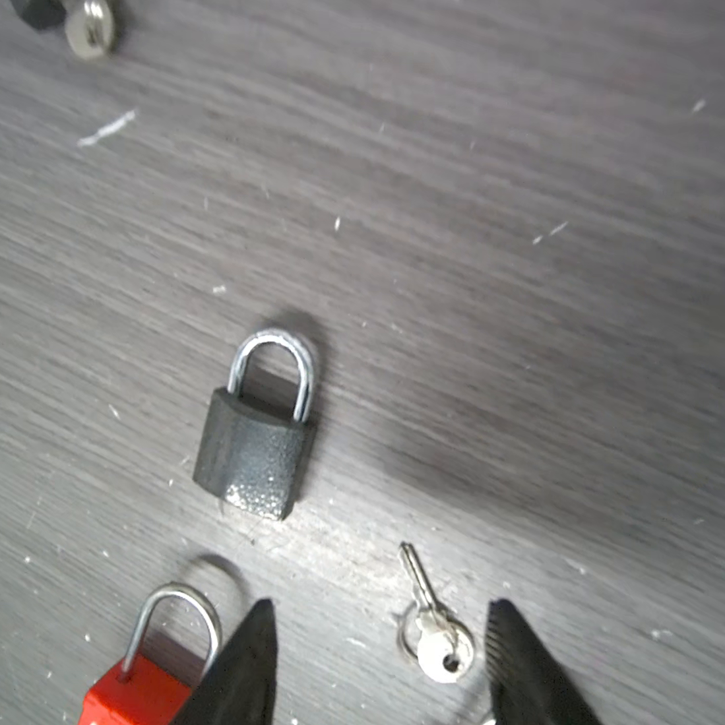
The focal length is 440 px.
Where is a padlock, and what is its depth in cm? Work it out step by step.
Location: (252, 447)
Edge pixels: (235, 505), (287, 331)
Size in pixels = sqrt((287 - 235)**2 + (505 - 331)**2) = 182 px
True size ~ 5.3 cm
Depth = focal length * true size / size in pixels = 440 * 5.3 / 182 = 12.8 cm
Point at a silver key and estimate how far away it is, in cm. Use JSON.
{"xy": [446, 645], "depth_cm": 13.4}
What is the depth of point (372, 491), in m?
0.14
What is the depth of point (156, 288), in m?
0.14
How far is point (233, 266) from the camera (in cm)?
13.8
